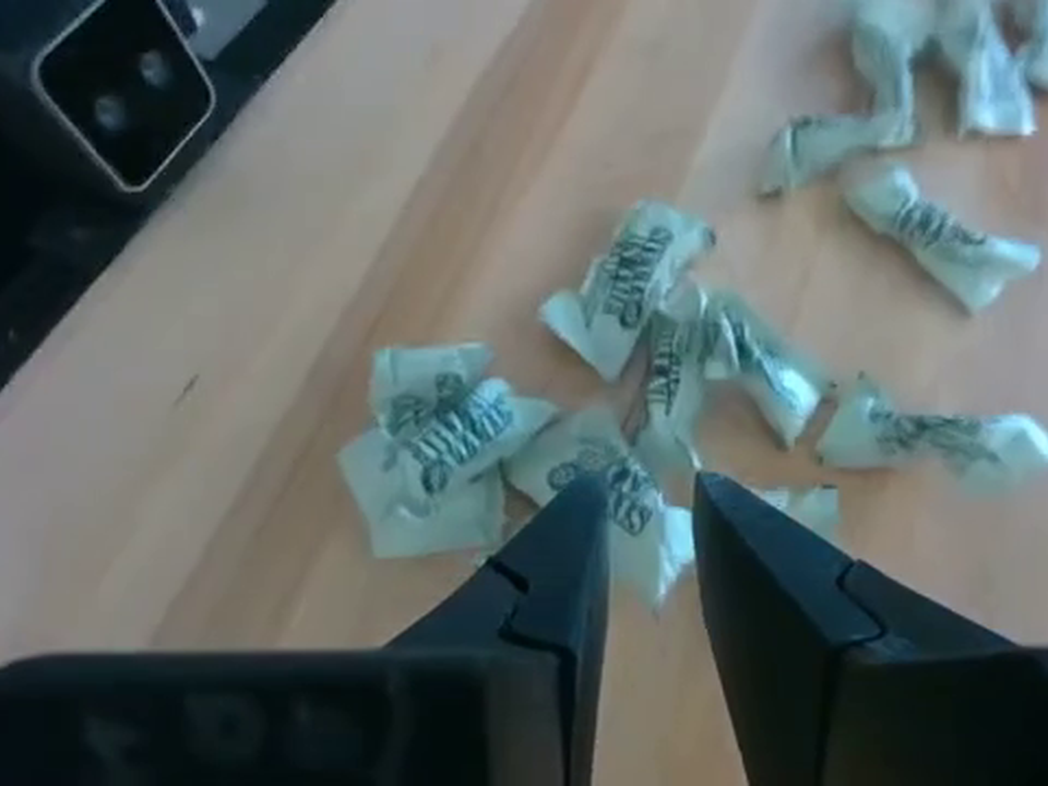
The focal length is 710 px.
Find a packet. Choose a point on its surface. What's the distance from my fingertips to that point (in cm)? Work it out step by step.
Where the fingertips would meet: at (668, 512), depth: about 10.9 cm
Packet: at (974, 260), depth: about 20.8 cm
Ahead = object depth - fingertip depth = 20.8 - 10.9 = 9.9 cm
Right of the fingertips: about 10.0 cm
Down from the fingertips: about -5.7 cm
Straight-line distance = sqrt(ahead^2 + right^2 + down^2) = sqrt(9.9^2 + 10.0^2 + (-5.7)^2) = 15.2 cm
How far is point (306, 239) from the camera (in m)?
0.204
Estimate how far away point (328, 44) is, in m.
0.240
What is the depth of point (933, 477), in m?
0.187
